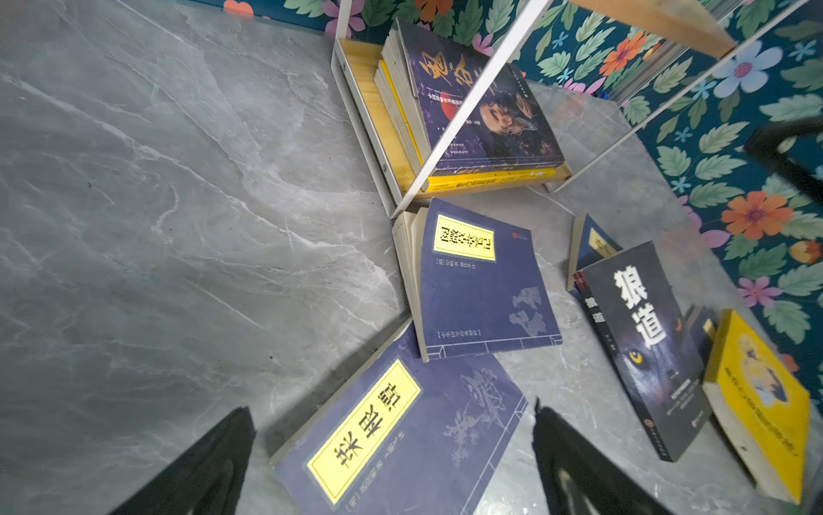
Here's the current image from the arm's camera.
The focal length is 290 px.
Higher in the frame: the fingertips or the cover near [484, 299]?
The cover near [484, 299]
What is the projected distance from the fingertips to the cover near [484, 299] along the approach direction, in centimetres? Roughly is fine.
17 centimetres
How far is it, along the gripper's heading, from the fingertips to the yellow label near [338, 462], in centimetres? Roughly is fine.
5 centimetres
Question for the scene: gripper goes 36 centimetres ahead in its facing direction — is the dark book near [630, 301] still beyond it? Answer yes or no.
No
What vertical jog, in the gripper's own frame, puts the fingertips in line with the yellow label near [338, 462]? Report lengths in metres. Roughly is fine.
Down by 0.11 metres
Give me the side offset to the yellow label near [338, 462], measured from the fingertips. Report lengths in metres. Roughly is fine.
Left by 0.03 metres
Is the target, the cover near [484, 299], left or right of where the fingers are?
Right
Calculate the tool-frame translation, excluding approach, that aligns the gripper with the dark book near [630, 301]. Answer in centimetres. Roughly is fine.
Right by 30 centimetres, down by 12 centimetres
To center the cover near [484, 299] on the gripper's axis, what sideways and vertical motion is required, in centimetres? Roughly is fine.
Right by 9 centimetres, down by 7 centimetres
